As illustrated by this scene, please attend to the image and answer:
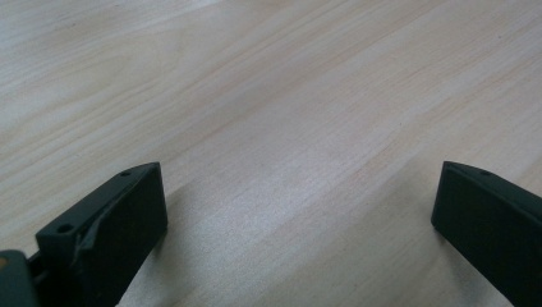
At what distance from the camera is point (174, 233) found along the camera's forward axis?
0.324ft

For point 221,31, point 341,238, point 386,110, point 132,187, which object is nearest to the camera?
point 132,187

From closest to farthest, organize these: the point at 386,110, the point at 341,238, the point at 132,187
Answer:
the point at 132,187 → the point at 341,238 → the point at 386,110

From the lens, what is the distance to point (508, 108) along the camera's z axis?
0.122 m

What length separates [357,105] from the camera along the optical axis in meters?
0.122

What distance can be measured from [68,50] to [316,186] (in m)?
0.138

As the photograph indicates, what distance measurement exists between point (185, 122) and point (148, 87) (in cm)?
2.7

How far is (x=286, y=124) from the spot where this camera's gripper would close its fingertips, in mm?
21

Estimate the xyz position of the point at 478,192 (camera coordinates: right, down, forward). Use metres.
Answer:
(0.053, 0.010, 0.070)

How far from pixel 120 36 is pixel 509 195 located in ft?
0.553

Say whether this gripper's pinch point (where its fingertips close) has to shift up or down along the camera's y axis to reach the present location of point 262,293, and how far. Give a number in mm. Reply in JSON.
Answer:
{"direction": "down", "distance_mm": 38}

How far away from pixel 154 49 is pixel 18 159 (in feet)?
0.244

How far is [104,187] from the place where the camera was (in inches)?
2.73

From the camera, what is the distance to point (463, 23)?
5.70 inches

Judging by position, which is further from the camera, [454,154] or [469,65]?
[469,65]

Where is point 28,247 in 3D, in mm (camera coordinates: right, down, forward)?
(-82, 32, 94)

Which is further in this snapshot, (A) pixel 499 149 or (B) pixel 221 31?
(B) pixel 221 31

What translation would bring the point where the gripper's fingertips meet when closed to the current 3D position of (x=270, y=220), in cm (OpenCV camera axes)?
(-1.0, 1.7, -1.3)

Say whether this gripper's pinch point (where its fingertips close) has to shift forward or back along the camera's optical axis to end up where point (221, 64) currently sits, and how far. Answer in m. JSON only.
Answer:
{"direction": "forward", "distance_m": 0.019}

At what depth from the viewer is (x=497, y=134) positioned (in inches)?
4.57

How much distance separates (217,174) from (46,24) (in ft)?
0.421

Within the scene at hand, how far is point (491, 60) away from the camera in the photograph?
0.440ft

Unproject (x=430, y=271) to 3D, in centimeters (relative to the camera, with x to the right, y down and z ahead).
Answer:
(5.4, 4.0, 9.3)

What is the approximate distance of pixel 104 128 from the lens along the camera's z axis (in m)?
0.118

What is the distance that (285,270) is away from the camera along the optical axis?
93 millimetres

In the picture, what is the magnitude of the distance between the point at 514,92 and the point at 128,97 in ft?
0.576

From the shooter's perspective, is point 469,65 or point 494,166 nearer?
point 494,166
